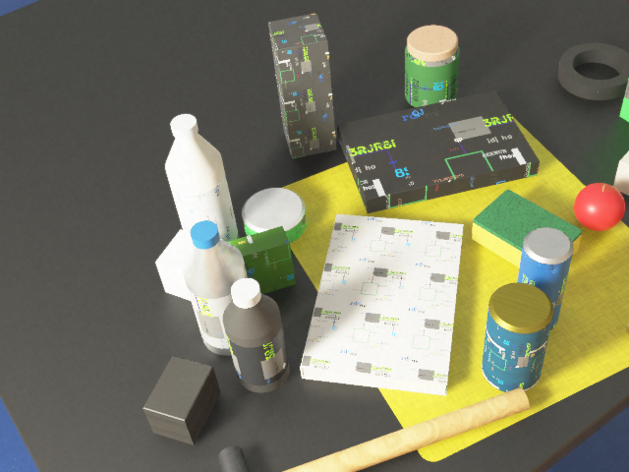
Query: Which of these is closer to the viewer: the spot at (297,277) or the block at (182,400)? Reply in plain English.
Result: Looks like the block at (182,400).
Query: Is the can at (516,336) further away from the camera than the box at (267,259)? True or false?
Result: false
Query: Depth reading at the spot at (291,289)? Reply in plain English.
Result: 106.9 cm from the camera.
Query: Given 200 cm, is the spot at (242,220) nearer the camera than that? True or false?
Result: true
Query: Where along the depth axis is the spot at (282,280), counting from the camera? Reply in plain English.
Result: The depth is 106.0 cm.
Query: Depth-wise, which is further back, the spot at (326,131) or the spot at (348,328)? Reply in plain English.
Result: The spot at (326,131) is the more distant one.
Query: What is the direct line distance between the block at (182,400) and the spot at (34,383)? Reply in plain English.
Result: About 21.4 cm.
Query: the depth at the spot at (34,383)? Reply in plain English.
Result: Its depth is about 100.4 cm.
